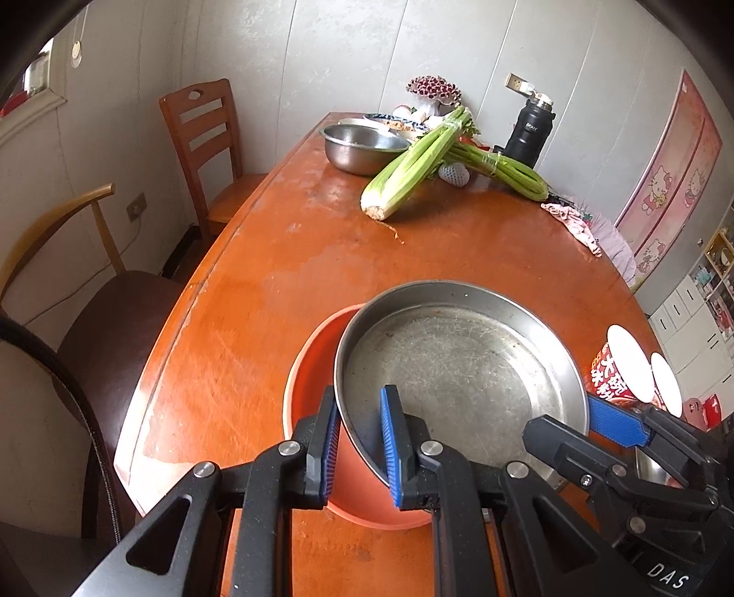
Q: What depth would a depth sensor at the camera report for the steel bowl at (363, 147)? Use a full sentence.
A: From where the picture was taken, the steel bowl at (363, 147) is about 379 millimetres away.
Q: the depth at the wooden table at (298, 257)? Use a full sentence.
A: The picture puts the wooden table at (298, 257) at a depth of 286 millimetres.
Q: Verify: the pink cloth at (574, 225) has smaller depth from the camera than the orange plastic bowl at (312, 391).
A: No.
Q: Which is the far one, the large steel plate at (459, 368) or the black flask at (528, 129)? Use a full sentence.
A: When the large steel plate at (459, 368) and the black flask at (528, 129) are compared by camera distance, the farther is the black flask.
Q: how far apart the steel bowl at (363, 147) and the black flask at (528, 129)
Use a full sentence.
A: From the steel bowl at (363, 147) to the black flask at (528, 129) it is 531 millimetres.
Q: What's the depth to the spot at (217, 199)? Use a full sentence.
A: The spot at (217, 199) sits 900 millimetres from the camera.
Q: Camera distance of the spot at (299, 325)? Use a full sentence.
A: In this image, the depth of the spot at (299, 325) is roughly 234 millimetres.
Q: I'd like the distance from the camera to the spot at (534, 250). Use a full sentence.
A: From where the picture was taken, the spot at (534, 250) is about 417 millimetres away.
